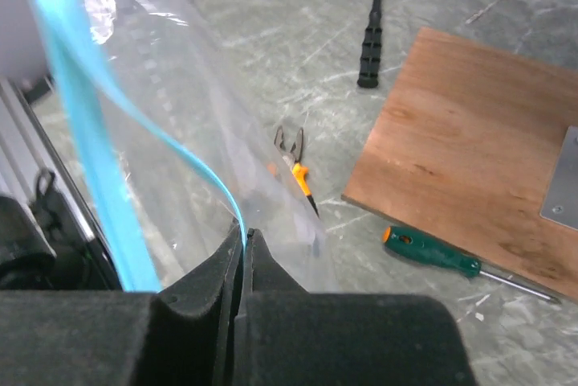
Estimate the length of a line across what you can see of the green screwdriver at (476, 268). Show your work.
Actual span: about 16.2 cm
Edge pixels: (383, 233), (558, 299)
Span in pixels = sqrt((558 - 383)^2 + (299 - 233)^2) = 187 px
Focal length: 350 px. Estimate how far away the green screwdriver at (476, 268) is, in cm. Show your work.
Distance = focal length * actual span / span in pixels = 350 * 16.2 / 187 = 30.3 cm
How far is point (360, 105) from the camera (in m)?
0.391
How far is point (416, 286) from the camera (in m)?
0.331
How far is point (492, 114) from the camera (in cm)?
35.4
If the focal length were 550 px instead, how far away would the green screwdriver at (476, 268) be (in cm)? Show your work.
Distance = focal length * actual span / span in pixels = 550 * 16.2 / 187 = 47.6 cm
